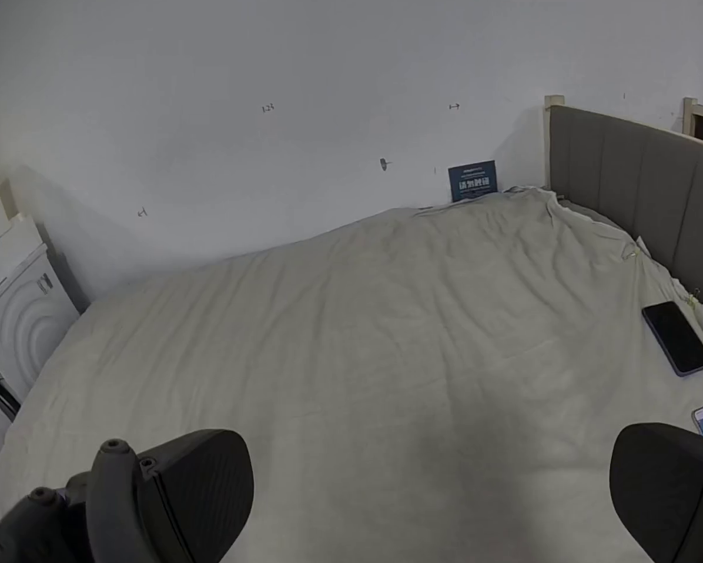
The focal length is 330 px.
| the surface at (254, 159) camera depth | 109.7 centimetres |
| the surface at (304, 231)/the surface at (537, 198) closer to camera | the surface at (537, 198) |
| the surface at (559, 523) camera depth | 27.6 centimetres |
| viewer distance to the surface at (354, 220) | 121.3 centimetres |
| the surface at (310, 266) → the surface at (585, 103) length | 115.5 centimetres |
